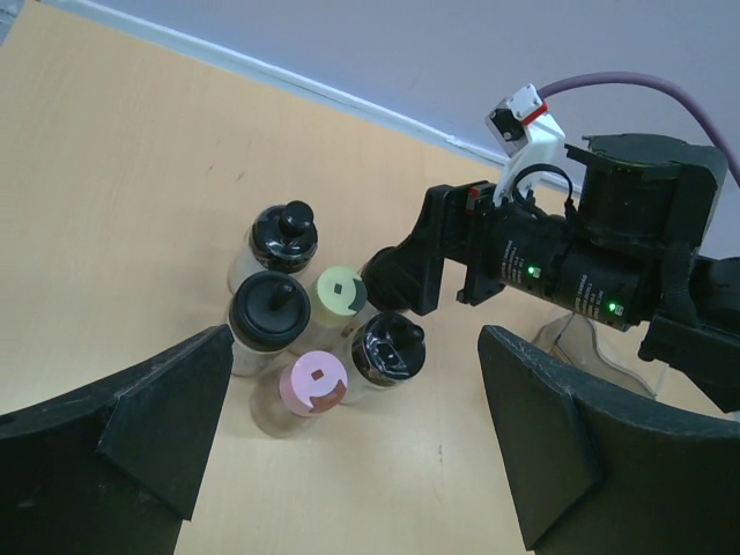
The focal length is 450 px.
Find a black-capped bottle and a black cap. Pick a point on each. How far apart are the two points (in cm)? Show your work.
Black-capped bottle: pixel (281, 242), depth: about 37.3 cm
Black cap: pixel (271, 305), depth: about 34.8 cm
Difference across the image: about 5.1 cm
Depth difference = 37.3 - 34.8 = 2.5 cm
Total distance = sqrt(difference across the image^2 + depth difference^2) = sqrt(5.1^2 + 2.5^2) = 5.7 cm
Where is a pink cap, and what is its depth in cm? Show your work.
Location: (312, 384)
Edges: (284, 403), (341, 365)
Span in the image = sqrt((341 - 284)^2 + (403 - 365)^2) = 69 px
Actual span: about 5.2 cm
Depth = focal length * actual span / span in the image = 450 * 5.2 / 69 = 33.9 cm
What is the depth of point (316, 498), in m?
0.414
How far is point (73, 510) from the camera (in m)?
0.073
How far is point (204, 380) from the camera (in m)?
0.126
